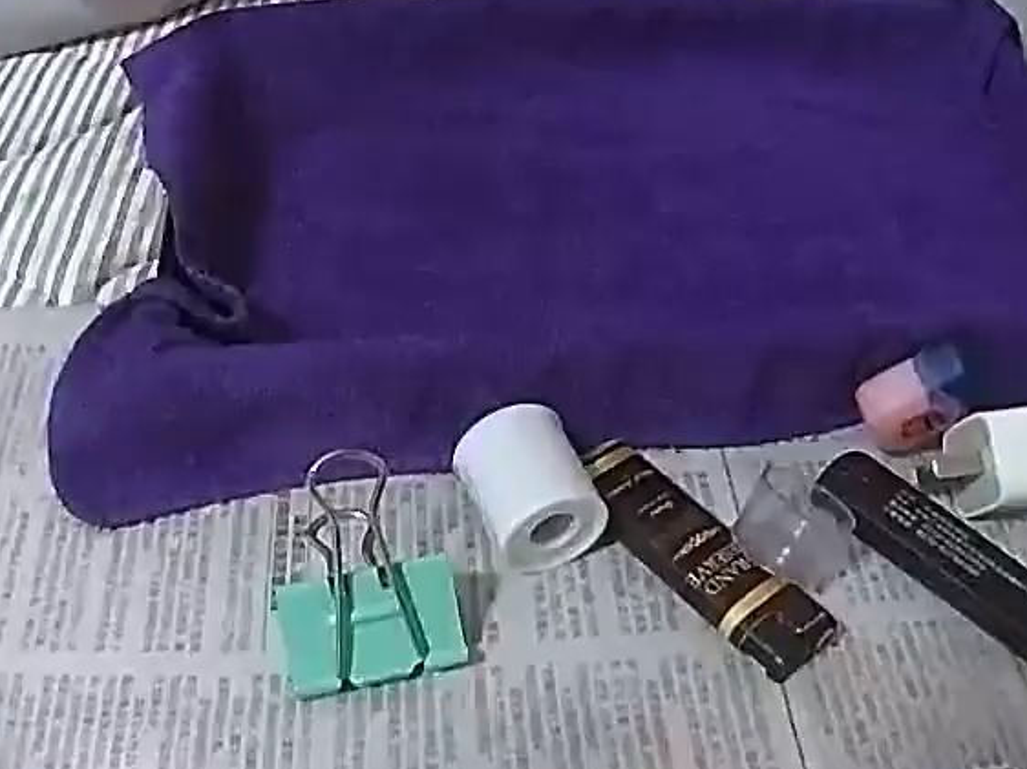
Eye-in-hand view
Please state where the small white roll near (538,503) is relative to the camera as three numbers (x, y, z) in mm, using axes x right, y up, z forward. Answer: (17, -11, 263)
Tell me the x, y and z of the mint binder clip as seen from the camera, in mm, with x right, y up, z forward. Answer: (-20, -37, 253)
